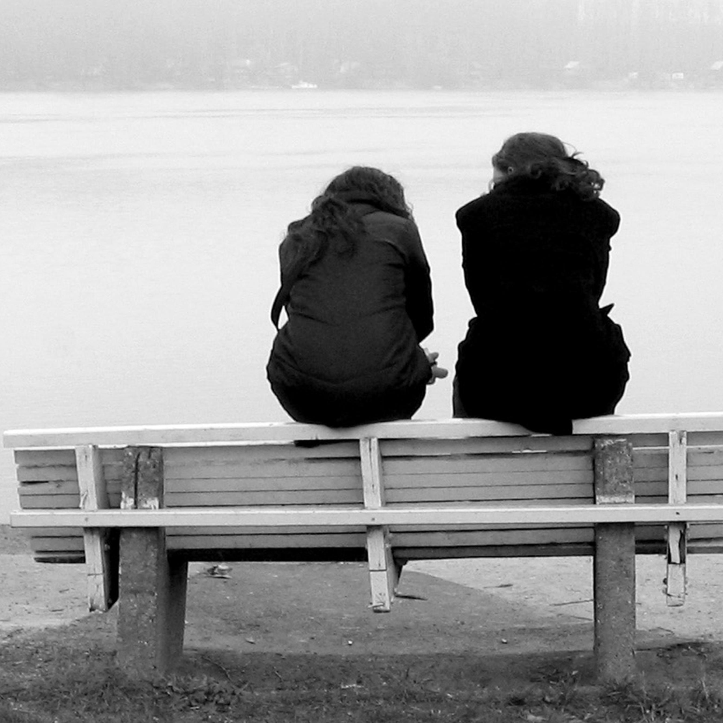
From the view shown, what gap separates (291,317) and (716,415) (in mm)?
1305

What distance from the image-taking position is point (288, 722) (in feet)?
28.8

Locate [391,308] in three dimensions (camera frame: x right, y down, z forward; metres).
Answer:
(0.08, -0.14, 9.66)

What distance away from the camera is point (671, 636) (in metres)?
11.1

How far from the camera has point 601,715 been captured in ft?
29.1

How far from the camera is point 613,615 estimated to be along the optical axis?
369 inches

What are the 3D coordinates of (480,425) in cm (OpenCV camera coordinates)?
(31, 17, 929)

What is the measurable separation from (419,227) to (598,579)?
1609 inches

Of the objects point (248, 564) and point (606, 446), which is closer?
point (606, 446)

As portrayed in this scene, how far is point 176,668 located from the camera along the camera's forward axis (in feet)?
32.7

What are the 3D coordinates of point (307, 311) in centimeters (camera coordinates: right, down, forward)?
(-15, -14, 965)

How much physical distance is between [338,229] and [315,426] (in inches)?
23.8

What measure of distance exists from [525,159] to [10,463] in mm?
15218

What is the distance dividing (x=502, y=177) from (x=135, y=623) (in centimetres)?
158

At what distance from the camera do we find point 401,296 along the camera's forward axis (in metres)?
9.71

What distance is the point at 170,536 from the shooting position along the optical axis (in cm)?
980

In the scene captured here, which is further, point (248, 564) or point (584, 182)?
point (248, 564)

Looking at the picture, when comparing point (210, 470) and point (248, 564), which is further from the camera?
point (248, 564)

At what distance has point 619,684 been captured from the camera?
30.5 feet

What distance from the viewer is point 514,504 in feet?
30.7

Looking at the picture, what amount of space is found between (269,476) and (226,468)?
121 mm
